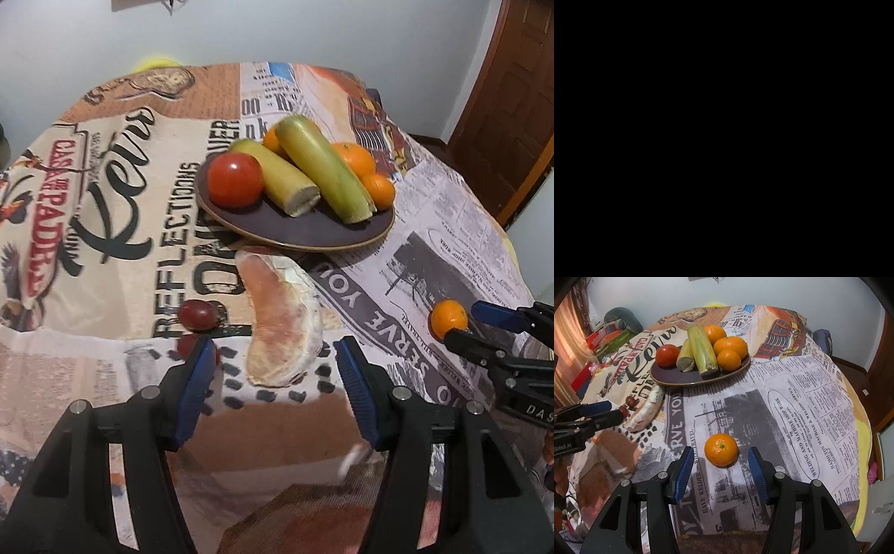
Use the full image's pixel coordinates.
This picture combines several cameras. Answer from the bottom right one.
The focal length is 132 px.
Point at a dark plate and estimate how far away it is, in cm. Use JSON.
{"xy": [681, 379], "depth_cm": 20.9}
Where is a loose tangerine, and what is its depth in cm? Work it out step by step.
Pixel: (721, 449)
Opposite edges: (710, 462), (733, 438)
Span in the image = sqrt((733 - 710)^2 + (462 - 438)^2) = 33 px
Real span: about 3.3 cm
Distance from the camera = focal length * real span / span in the image = 132 * 3.3 / 33 = 13.2 cm
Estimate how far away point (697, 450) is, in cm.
14.6
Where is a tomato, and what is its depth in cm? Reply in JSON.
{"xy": [667, 354], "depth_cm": 21.3}
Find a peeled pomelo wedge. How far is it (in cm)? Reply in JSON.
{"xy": [647, 409], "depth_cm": 16.7}
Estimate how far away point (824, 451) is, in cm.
11.7
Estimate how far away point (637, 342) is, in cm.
35.8
